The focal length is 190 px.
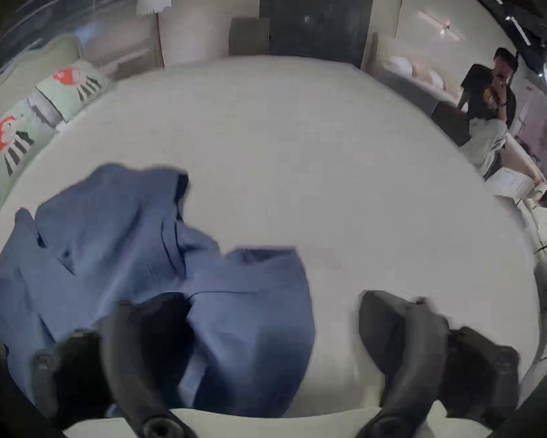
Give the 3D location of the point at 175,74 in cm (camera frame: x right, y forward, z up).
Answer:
(-41.1, 55.3, 58.3)

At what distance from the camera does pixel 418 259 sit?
5.62 inches

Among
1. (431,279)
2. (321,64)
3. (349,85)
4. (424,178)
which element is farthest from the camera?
(321,64)

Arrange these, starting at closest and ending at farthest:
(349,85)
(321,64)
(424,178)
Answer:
(424,178), (349,85), (321,64)

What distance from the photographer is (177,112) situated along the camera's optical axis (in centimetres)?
29.7

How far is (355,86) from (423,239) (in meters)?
0.56

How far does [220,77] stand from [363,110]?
0.44 m

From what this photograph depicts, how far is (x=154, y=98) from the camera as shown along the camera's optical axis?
14.78 inches

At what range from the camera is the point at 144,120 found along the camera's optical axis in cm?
28.9

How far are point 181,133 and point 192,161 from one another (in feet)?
0.28

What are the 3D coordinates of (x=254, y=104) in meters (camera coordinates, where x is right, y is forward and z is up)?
(-0.038, 0.314, 0.217)

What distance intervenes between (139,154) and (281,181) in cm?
21.3

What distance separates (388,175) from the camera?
0.21 metres

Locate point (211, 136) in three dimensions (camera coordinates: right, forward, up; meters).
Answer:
(-0.088, 0.241, 0.116)

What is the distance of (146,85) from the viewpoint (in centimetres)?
50.4

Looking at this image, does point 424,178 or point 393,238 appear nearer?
point 393,238

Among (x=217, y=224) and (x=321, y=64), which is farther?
(x=321, y=64)

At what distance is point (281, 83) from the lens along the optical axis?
41.2cm

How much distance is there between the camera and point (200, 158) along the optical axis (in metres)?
0.21

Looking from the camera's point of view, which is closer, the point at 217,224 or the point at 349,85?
the point at 217,224

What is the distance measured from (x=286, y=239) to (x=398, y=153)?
0.24m

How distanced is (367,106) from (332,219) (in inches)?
14.41

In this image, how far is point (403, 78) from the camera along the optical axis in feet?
4.20
